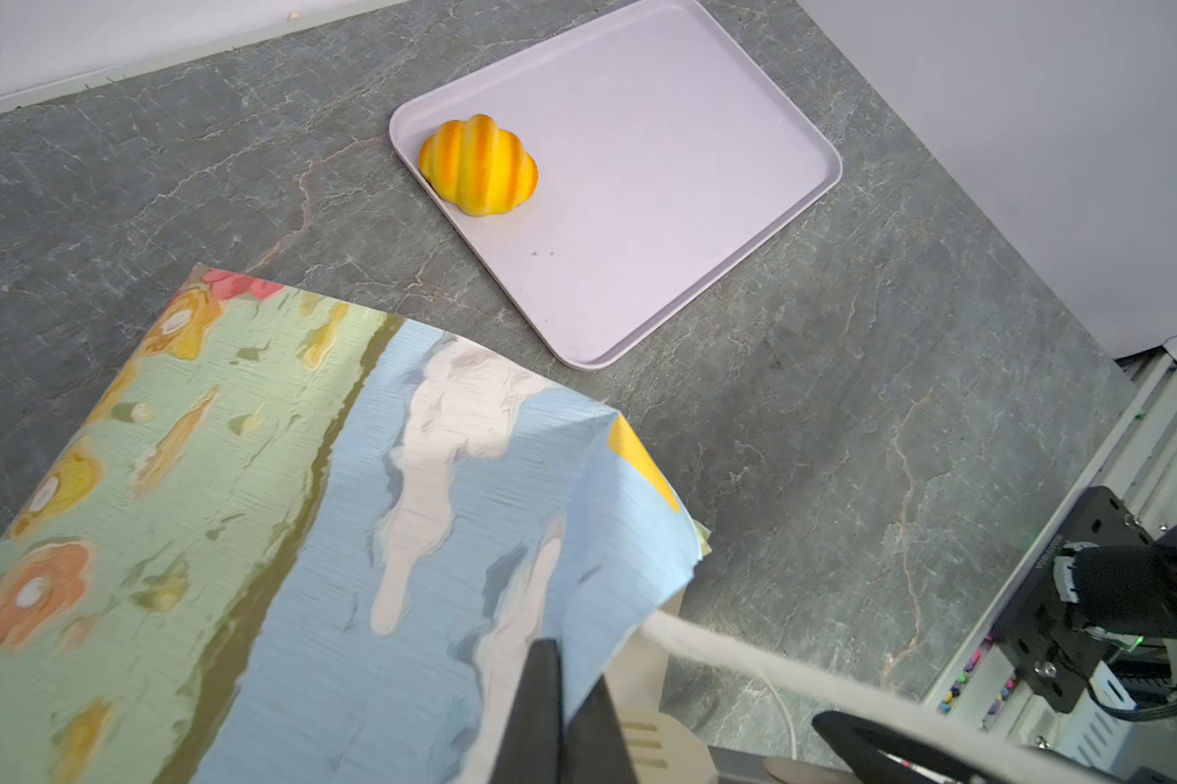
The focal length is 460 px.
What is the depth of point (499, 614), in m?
0.159
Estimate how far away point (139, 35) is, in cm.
36.8
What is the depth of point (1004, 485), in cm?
41.0
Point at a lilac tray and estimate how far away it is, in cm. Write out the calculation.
Pixel: (683, 160)
Endpoints: (534, 46), (716, 279)
Size in the image = √((716 − 534)² + (279 − 46)²) = 296 px
Physical size ≈ 27.2 cm
Depth = focal length × physical size / size in the image = 460 × 27.2 / 296 = 42.3 cm
